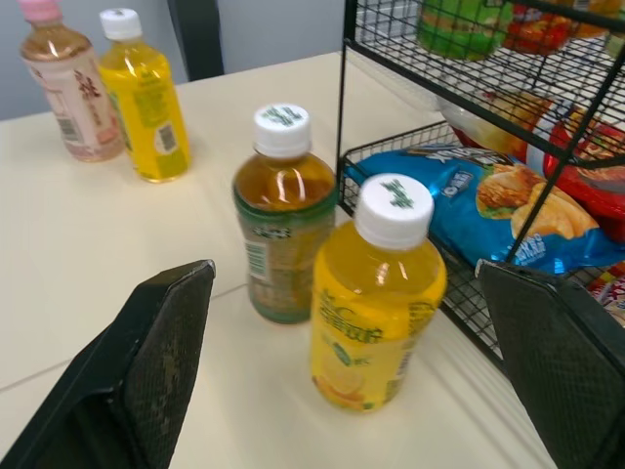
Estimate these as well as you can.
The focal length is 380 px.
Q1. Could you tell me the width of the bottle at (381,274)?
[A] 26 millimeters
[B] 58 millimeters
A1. [B]

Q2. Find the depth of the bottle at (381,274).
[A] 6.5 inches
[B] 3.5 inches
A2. [A]

